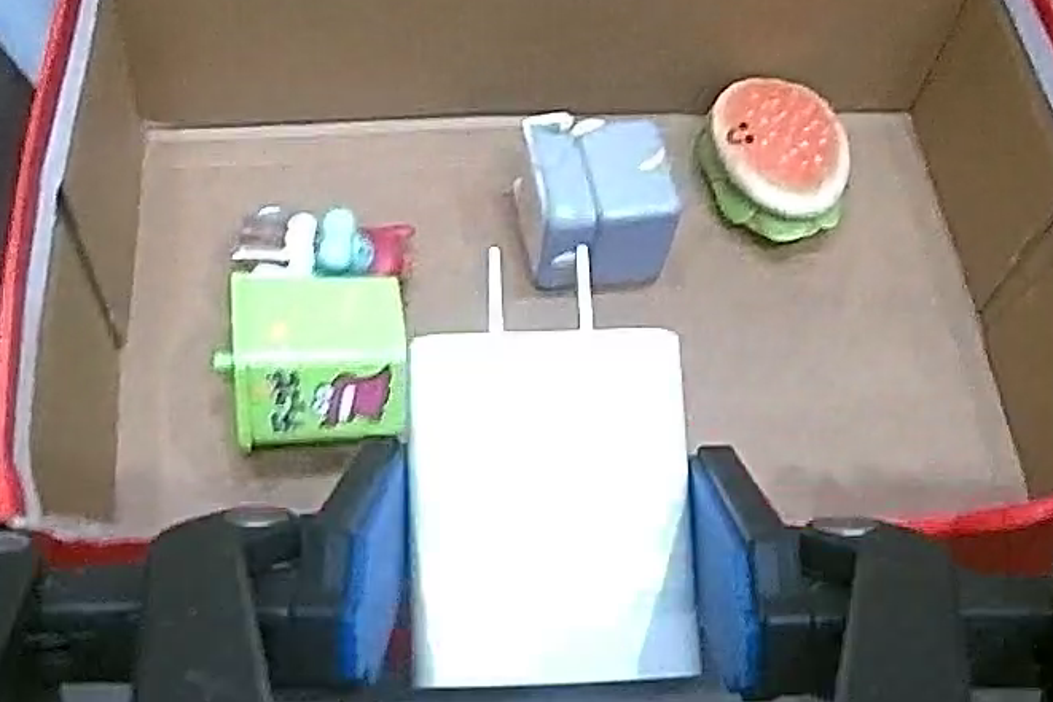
**Question:** Suppose a depth-based mist overlay is applied to the picture. Which of the blue-grey block toy near (601, 201) or the white plug charger would be hidden less by the mist?
**Answer:** the white plug charger

**Question:** If a divider were set up midway between the white plug charger and the green cube toy near (314, 376), which compartment would the white plug charger end up in, from the camera's view: right or left?
**Answer:** right

**Question:** If the green cube toy near (314, 376) got shoved away from the burger toy near (776, 161), would it move to the right from the camera's view?
**Answer:** no

**Question:** Assuming x increases rightward, does the burger toy near (776, 161) have a larger x-coordinate than the image's centre pixel?
**Answer:** yes

**Question:** In 'the green cube toy near (314, 376) is ___ the camera than the white plug charger', which phrase, closer to or farther from, would make the sentence wrong?
**Answer:** closer to

**Question:** Sorting by position in the frame with the highest in the image listed first, which of the burger toy near (776, 161) or the white plug charger comes first?
**Answer:** the burger toy

